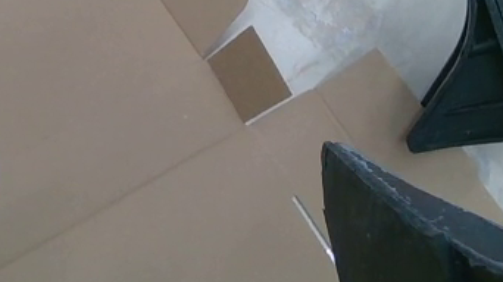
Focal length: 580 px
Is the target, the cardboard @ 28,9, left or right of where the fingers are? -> Left.
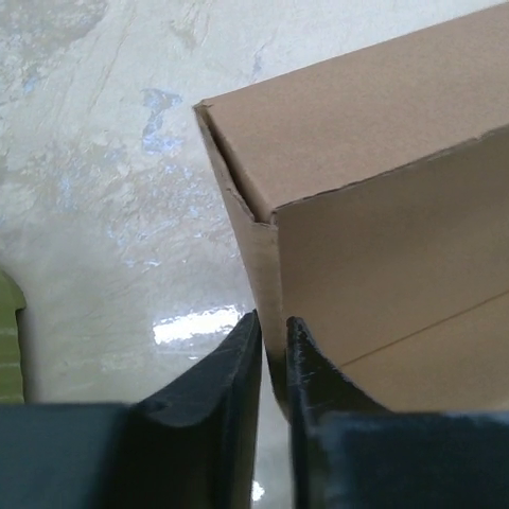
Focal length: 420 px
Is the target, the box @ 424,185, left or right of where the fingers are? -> Right.
